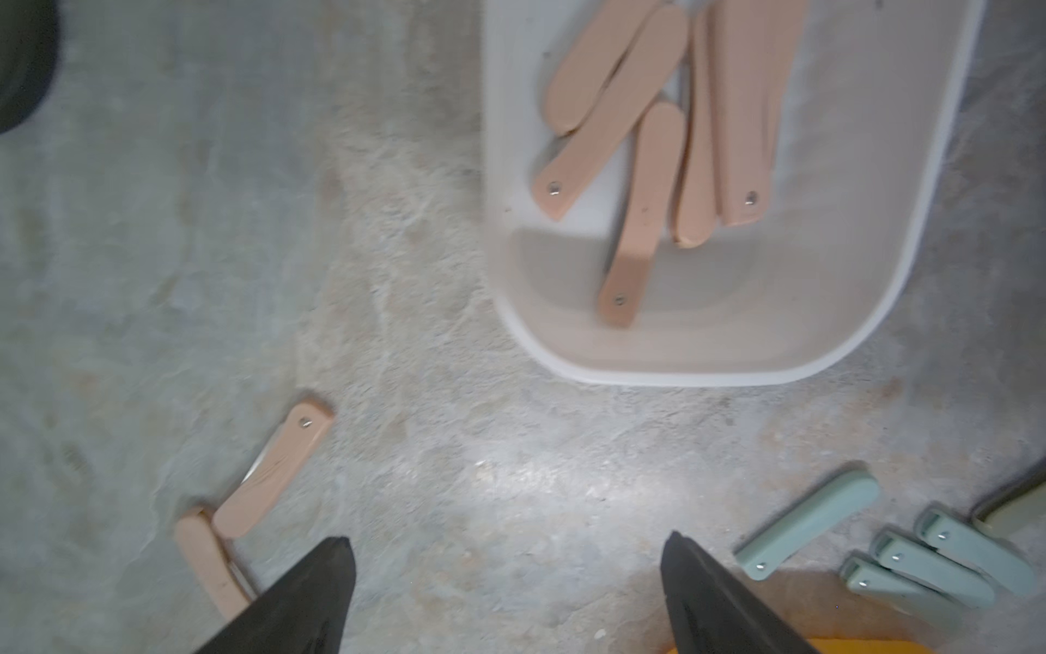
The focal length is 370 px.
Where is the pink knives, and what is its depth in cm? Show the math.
Location: (644, 210)
Endpoints: (625, 210), (666, 220)
Span in the image = √((666 - 625)² + (220 - 210)²) = 42 px
Real span ≈ 2.1 cm
Depth = focal length × real span / span in the image = 370 × 2.1 / 42 = 18.5 cm
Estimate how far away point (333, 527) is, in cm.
22.8
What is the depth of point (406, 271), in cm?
19.3
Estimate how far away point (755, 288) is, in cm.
19.8
